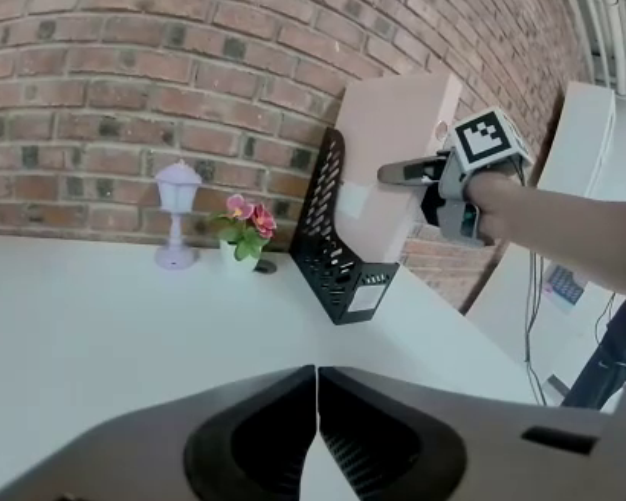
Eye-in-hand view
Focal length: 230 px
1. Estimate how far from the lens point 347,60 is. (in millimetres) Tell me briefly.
From the lens, point 347,60 is about 406 mm away.
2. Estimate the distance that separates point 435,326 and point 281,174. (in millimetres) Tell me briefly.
The straight-line distance between point 435,326 and point 281,174 is 479 mm.
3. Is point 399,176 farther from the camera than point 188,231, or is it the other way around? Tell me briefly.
Of point 399,176 and point 188,231, the one farther from the camera is point 188,231.
